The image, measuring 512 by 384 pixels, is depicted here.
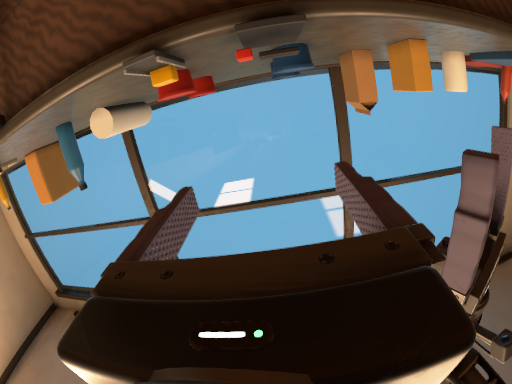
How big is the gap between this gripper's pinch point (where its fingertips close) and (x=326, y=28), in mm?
360

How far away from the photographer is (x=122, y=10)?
337mm

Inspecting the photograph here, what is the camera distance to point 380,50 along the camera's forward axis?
648 mm

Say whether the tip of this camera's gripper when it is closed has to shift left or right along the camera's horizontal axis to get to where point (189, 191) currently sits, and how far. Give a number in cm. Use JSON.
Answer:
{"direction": "left", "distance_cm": 5.7}

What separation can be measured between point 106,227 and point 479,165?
219.1cm

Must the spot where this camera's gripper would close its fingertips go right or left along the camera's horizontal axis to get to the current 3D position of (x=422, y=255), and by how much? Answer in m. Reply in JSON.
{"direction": "right", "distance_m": 0.041}

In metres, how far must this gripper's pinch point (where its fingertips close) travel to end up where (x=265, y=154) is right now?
1.420

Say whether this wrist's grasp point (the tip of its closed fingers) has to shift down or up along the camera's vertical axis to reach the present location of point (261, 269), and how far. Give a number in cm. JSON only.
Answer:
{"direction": "down", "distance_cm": 2.5}

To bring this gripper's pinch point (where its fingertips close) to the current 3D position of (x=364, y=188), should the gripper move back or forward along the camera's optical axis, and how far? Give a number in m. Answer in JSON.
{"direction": "back", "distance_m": 0.062}

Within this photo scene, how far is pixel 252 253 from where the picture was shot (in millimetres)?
76

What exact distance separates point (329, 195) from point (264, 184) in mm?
449

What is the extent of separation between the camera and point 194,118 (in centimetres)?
150.7

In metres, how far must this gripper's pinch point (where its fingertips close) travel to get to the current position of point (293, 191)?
1.513

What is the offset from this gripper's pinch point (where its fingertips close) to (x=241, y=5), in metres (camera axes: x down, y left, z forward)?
(-0.327, 0.032, 0.154)

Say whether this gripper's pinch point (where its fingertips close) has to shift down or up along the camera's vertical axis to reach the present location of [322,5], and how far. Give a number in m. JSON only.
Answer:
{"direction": "up", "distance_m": 0.276}

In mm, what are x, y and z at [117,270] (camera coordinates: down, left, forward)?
(30, 52, 78)

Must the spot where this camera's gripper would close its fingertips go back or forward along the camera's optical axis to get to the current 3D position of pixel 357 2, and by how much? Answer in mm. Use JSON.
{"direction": "forward", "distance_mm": 84}

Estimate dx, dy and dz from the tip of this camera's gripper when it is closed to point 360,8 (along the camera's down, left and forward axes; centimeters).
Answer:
(-28.0, -15.5, 8.8)

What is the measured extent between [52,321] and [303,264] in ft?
13.311

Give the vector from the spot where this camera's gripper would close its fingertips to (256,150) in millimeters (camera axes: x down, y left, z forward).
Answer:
(-270, 3, 1390)
